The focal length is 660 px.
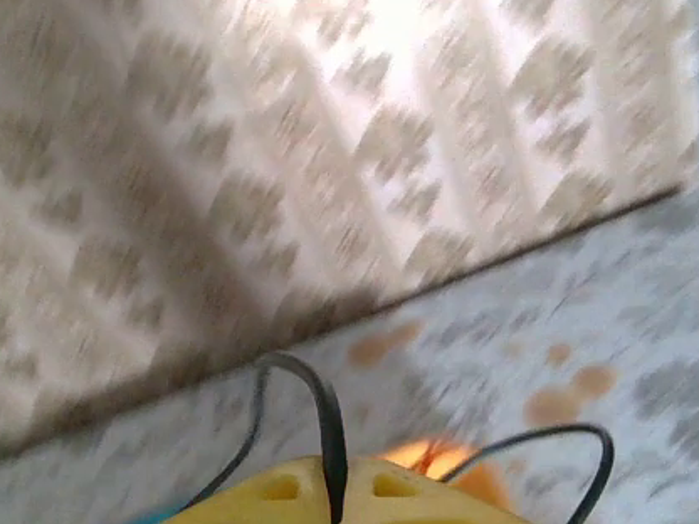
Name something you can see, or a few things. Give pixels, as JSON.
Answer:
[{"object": "thin black wire", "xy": [330, 427]}]

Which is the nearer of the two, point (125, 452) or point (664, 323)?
point (664, 323)

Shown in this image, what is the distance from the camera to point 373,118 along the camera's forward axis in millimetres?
546

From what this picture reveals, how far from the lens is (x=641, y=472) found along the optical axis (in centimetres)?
44.9

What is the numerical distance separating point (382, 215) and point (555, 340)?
18.5 cm

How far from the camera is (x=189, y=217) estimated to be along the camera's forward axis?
1.880 feet

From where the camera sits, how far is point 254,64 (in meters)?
0.503

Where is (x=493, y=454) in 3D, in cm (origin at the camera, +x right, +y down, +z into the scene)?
(10.7, 14.4, 49.8)

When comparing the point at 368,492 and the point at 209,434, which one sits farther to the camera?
the point at 209,434

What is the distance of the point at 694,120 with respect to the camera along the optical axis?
1.961ft

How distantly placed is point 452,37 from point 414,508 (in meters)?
0.492

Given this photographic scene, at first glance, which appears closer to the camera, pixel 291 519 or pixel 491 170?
pixel 291 519

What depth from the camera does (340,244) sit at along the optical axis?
615 millimetres

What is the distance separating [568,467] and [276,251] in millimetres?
305

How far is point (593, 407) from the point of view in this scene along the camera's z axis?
49.6 centimetres

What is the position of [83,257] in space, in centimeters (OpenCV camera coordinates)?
(-23.9, -0.4, 57.8)

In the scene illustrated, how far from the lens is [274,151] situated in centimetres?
54.9

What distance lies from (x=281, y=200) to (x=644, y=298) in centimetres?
31.7
